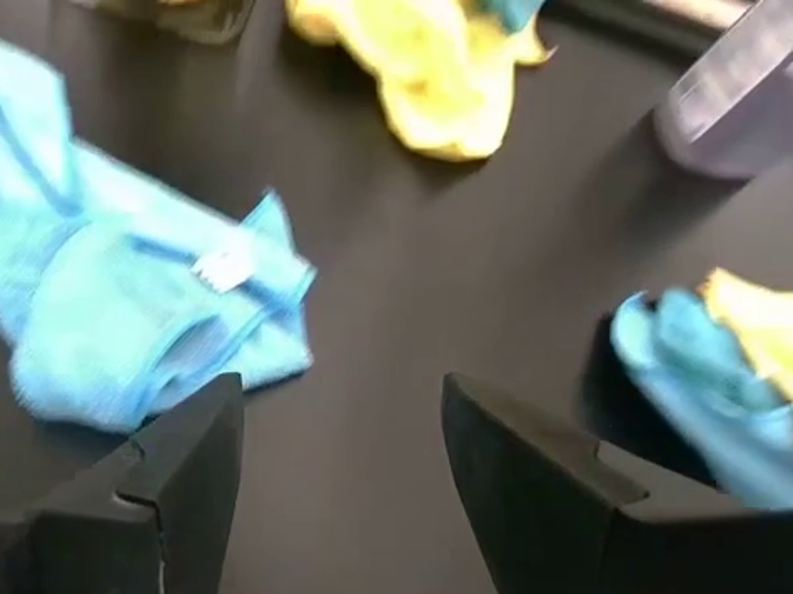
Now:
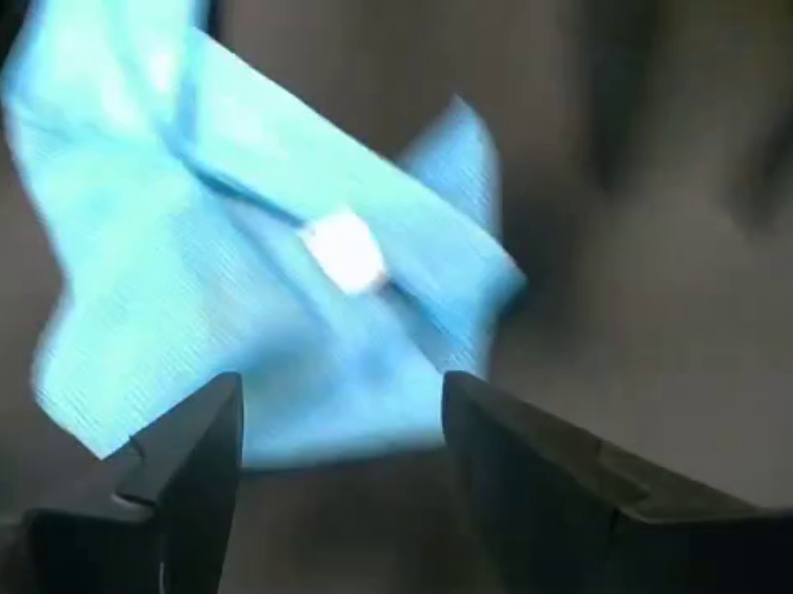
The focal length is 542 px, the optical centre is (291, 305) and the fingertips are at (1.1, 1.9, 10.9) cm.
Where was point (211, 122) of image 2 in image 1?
[99, 197]
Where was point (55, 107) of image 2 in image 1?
out of view
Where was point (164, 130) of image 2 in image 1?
[66, 202]
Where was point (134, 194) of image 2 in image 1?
[56, 244]
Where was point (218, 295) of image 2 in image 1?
[151, 301]
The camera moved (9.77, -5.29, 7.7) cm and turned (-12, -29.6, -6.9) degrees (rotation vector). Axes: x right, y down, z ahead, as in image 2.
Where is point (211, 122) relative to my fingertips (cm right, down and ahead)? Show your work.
In image 1: (99, 197)
Lens distortion: small
Without the rotation = (99, 197) rotated by (12, 29.6, 6.9) degrees = (407, 70)
Disparity in x = 407 - 211 = 196 px
Pixels from centre = 407 - 291 = 116 px
Depth = (focal length · move right - pixels from centre · move ahead) / disparity = (542 · 9.77 - 116 · 7.7) / 196 = (5295.34 - 893.2) / 196 = 4402.14 / 196 = 22.5 cm
Right of the camera = (x - centre x) · depth / focal length = (211 - 291) · 22.5 / 542 = -3.3 cm
Down from the camera = (y - centre y) · depth / focal length = (122 - 305) · 22.5 / 542 = -7.6 cm
Offset = (right, down, depth) - fingertips = (-3.3, -7.6, 22.5) - (1.1, 1.9, 10.9) = (-4.4, -9.5, 11.6) cm
Between the fingers? no
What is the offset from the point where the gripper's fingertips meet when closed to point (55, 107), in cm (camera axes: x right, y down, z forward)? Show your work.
In image 1: out of view, so can't triangulate
Depth by eye ≈ 23.5 cm
Right of the camera = (x - centre x) · depth / focal length = (55 - 291) · 23.5 / 542 = -10.2 cm
Down from the camera = (y - centre y) · depth / focal length = (107 - 305) · 23.5 / 542 = -8.6 cm
Offset = (right, down, depth) - fingertips = (-10.2, -8.6, 23.5) - (1.1, 1.9, 10.9) = (-11.3, -10.5, 12.6) cm
Between the fingers? no
